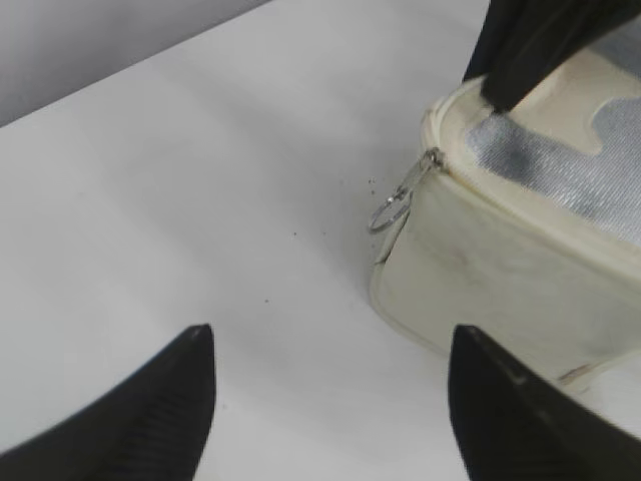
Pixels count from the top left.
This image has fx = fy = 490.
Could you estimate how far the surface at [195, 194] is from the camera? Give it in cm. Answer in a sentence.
Seen from the camera, the surface at [195, 194] lies at a depth of 30.4 cm.
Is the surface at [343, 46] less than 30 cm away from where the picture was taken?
no
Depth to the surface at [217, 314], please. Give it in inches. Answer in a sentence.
The z-distance from the camera to the surface at [217, 314] is 10.6 in.
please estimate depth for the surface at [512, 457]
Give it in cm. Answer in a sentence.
Seen from the camera, the surface at [512, 457] lies at a depth of 8.5 cm.
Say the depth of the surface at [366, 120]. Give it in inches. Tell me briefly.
The depth of the surface at [366, 120] is 13.9 in.
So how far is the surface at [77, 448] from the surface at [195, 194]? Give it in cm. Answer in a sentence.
The segment joining the surface at [77, 448] and the surface at [195, 194] has a length of 24.5 cm.
